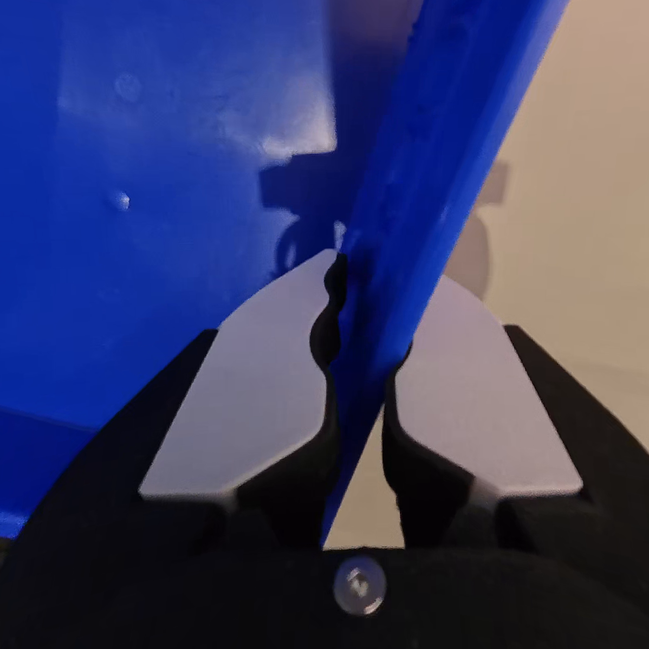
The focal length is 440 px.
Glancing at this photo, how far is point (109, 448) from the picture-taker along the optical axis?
0.077 meters

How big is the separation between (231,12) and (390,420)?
0.145 m

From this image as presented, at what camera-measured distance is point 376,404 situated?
102mm

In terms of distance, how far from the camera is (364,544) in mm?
282

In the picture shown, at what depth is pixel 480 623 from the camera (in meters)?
0.049

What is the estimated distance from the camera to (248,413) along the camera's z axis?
0.263ft

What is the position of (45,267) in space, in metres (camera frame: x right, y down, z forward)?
(-0.119, -0.027, 0.201)

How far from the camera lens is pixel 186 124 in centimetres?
16.2

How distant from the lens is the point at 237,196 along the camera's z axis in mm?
174

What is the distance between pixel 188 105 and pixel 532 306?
163 mm

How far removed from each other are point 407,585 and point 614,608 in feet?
0.075

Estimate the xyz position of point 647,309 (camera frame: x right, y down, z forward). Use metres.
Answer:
(0.145, -0.008, 0.181)

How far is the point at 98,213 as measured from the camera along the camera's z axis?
0.185 m

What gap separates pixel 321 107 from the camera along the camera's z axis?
0.152m

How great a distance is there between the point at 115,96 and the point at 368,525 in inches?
10.01

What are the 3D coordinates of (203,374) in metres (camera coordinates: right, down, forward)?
(-0.022, 0.009, 0.089)
